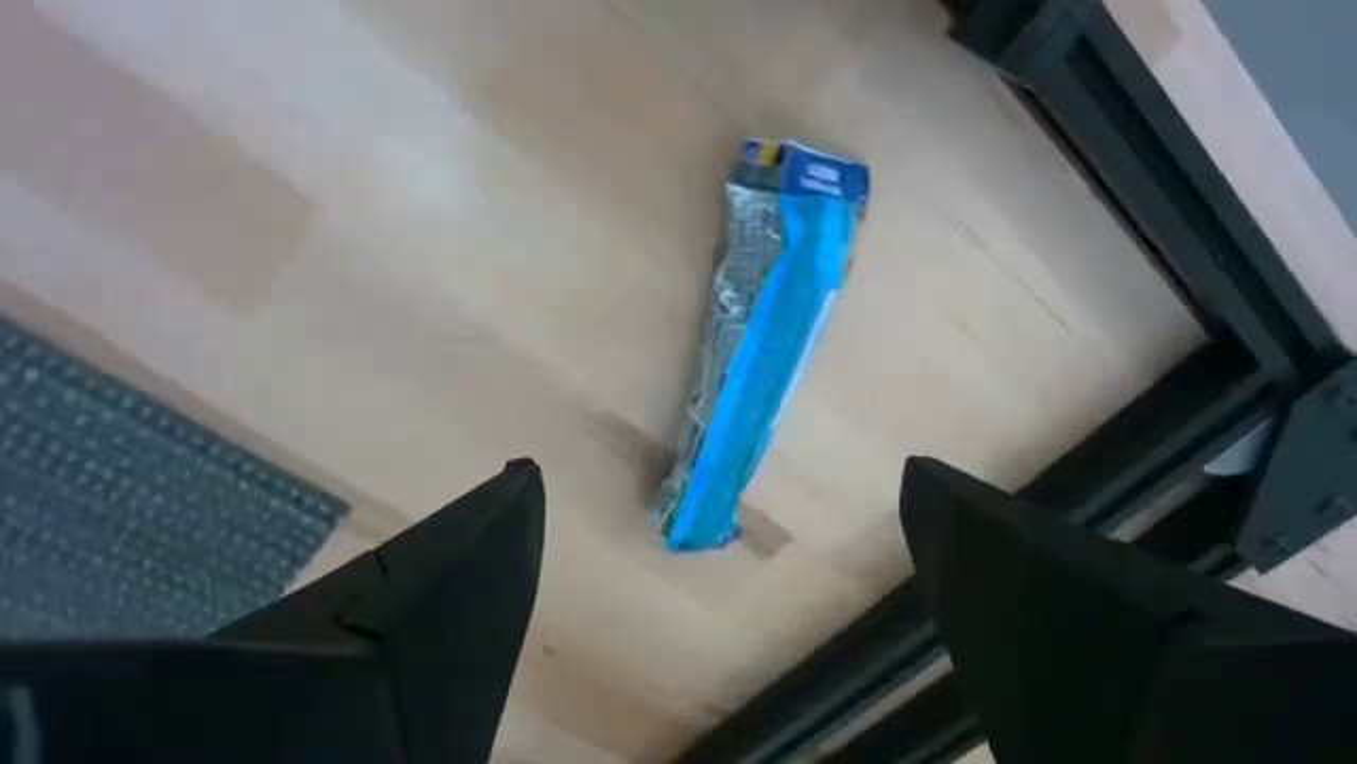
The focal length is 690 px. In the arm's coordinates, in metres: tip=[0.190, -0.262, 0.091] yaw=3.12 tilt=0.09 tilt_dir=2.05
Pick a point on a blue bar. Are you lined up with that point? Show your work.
Blue bar: at (768, 338)
Where the gripper would land: (697, 298)
Offset right in the image ≈ 0.017 m
Offset up in the image ≈ -0.003 m
Image right, in the arm's axes = (cos(yaw), sin(yaw)) = (cos(3.12), sin(3.12)) = (-1.000, 0.022)
Image up, in the arm's axes = (-sin(yaw), cos(yaw)) = (-0.022, -1.000)
Move = offset right × image right + offset up × image up = 0.017 × (-1.000, 0.022) + (-0.003) × (-0.022, -1.000) = (-0.017, 0.003) m
New position = tip + move = (0.190, -0.262) + (-0.017, 0.003) = (0.173, -0.259) m
Length of the move = √((-0.017)² + 0.003²) = 0.017 m
Lined up (within 0.02 m)? 0.017 < 0.02, so yes
